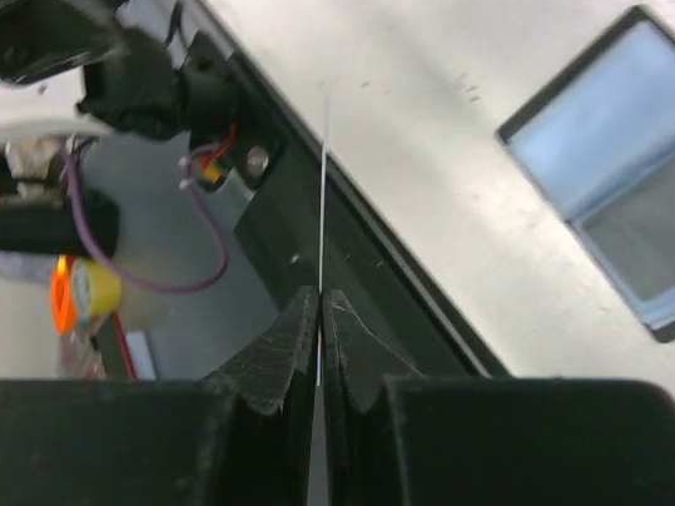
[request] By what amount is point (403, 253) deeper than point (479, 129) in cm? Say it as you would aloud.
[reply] five centimetres
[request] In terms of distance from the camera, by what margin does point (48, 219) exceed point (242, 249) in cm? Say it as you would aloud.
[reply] fifteen centimetres
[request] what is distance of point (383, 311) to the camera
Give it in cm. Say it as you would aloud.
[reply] forty centimetres
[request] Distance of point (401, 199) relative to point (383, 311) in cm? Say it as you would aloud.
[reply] nine centimetres
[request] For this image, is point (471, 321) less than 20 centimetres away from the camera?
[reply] no
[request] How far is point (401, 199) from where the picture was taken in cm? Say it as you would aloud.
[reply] thirty-nine centimetres
